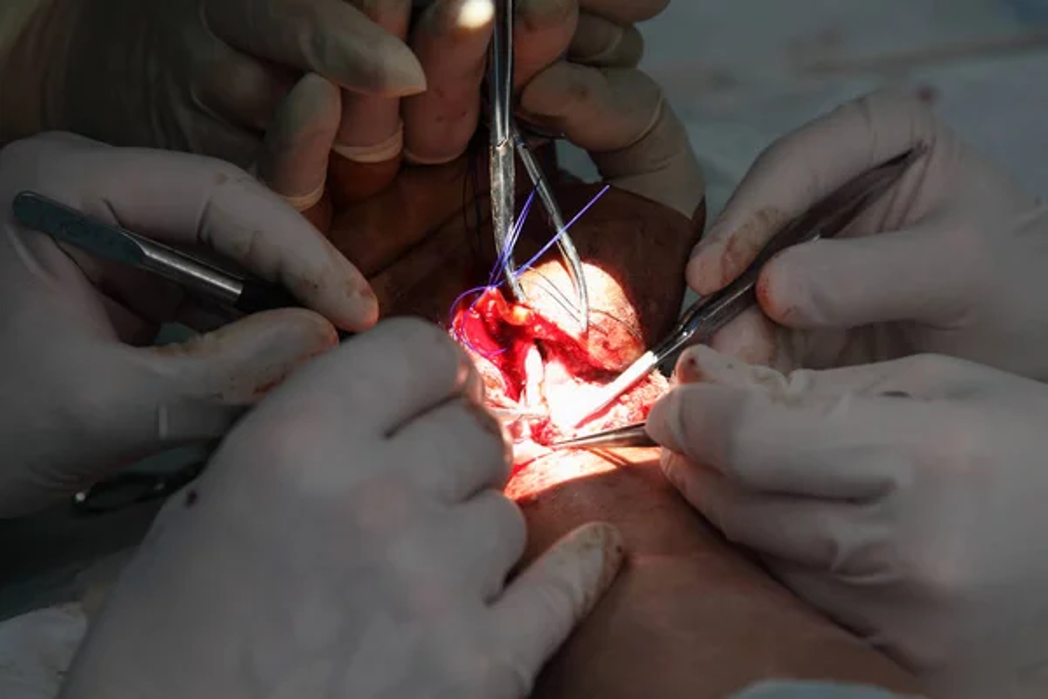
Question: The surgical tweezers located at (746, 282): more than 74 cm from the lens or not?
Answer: nope

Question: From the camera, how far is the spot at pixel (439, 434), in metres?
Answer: 0.334 m

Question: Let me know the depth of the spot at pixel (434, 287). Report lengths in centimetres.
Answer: 42.7 cm

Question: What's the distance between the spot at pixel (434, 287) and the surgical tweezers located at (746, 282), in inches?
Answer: 3.6 in

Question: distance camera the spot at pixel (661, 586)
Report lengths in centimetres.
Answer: 33.8 cm

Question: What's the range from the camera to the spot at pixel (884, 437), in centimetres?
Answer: 33.5 cm

